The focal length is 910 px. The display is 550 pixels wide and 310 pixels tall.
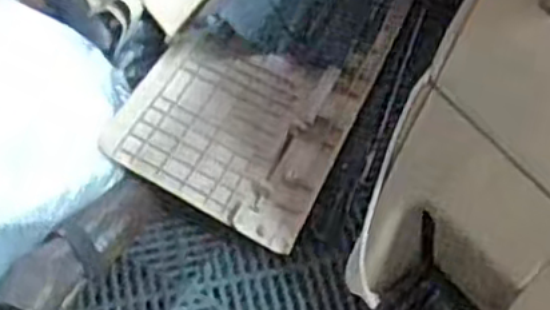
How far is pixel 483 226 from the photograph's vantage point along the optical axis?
759 mm

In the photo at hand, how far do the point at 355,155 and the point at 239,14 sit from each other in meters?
0.23

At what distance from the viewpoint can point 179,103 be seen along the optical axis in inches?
40.77

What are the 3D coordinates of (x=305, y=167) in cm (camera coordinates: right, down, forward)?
(3.3, 1.4, 101.4)

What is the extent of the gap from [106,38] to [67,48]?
0.182 feet

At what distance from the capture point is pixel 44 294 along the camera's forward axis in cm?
88.6

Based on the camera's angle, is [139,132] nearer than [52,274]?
No

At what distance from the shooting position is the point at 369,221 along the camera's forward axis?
83.5cm

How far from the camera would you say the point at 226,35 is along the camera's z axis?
1100 mm

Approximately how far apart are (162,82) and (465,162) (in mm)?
420

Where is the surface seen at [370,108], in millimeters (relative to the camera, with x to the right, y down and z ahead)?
(111, -54, 1066)

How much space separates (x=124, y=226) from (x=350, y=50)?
1.171ft

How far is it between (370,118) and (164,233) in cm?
27.2

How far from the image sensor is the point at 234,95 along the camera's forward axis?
106.2 centimetres

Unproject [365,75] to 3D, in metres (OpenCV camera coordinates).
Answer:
(0.108, -0.095, 1.093)

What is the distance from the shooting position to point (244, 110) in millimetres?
1055

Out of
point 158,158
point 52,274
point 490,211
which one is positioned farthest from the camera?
point 158,158

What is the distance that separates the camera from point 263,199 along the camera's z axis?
976 millimetres

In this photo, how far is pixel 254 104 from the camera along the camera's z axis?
1.06 m

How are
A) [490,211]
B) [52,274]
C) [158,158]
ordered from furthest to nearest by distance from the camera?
[158,158] → [52,274] → [490,211]

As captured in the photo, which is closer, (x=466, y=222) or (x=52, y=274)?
(x=466, y=222)

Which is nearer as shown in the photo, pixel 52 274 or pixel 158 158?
pixel 52 274

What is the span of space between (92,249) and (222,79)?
0.26 meters
